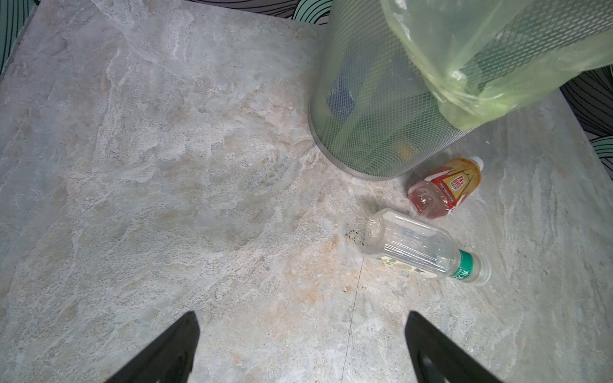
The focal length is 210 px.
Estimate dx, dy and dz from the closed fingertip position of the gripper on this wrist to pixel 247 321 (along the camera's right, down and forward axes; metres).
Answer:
(-0.062, 0.085, 0.158)

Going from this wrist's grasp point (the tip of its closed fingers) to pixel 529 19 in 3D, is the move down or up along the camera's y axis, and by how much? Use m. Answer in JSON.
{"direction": "up", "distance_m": 0.145}

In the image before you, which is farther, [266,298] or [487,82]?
[266,298]

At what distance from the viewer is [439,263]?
264 millimetres

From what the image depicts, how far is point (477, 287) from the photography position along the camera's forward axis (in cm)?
32.5

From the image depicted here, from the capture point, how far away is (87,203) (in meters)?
0.26

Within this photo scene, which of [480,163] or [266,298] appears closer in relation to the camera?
[266,298]

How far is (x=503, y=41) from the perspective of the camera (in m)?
0.13

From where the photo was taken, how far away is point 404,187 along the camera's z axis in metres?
0.36

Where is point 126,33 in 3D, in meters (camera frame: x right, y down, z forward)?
(-0.283, -0.249, 0.349)

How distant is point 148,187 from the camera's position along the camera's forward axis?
0.912 feet

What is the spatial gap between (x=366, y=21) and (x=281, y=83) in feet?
0.72

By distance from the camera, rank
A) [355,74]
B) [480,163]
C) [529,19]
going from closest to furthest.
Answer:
[529,19] → [355,74] → [480,163]

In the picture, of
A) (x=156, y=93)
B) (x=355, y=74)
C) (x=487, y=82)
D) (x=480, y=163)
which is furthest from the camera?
(x=480, y=163)

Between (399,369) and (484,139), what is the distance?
43.3 cm

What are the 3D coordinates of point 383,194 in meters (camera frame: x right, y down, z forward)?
(0.132, -0.003, 0.346)

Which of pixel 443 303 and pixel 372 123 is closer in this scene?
pixel 372 123

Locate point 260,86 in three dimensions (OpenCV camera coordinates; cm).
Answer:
(-7.1, -17.6, 36.7)

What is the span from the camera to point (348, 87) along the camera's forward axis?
0.791 ft

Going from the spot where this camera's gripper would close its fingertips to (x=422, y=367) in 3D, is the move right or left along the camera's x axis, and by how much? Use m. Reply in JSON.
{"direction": "right", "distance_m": 0.047}

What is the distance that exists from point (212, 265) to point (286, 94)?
280 millimetres

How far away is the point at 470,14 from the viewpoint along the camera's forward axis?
12.6 centimetres

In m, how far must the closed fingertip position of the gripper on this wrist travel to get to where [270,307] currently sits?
0.19

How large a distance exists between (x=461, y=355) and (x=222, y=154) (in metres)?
0.31

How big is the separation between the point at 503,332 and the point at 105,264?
20.84 inches

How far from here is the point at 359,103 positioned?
24.3 centimetres

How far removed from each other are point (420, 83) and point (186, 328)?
22.6 cm
